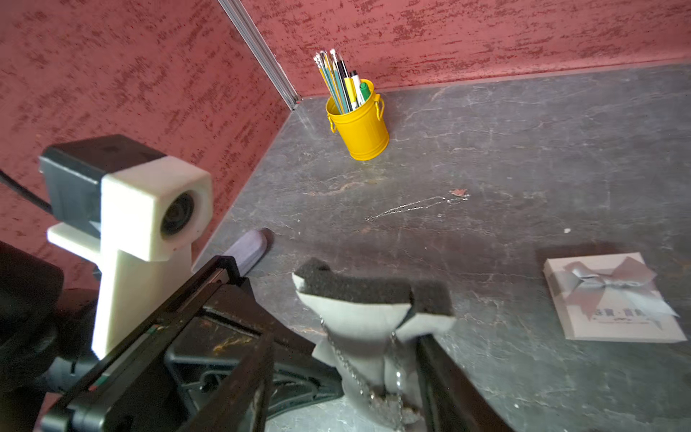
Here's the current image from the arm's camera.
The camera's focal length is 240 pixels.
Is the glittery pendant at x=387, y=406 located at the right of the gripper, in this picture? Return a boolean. True
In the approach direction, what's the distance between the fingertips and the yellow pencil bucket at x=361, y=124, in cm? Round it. 40
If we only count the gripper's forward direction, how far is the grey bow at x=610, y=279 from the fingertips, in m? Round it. 0.12
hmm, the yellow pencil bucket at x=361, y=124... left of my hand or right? right
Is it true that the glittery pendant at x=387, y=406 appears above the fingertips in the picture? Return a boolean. False
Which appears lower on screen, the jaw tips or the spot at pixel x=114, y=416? The spot at pixel x=114, y=416
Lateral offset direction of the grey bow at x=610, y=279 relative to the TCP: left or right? right
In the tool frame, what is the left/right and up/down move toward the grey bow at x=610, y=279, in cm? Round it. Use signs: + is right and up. 26, -7
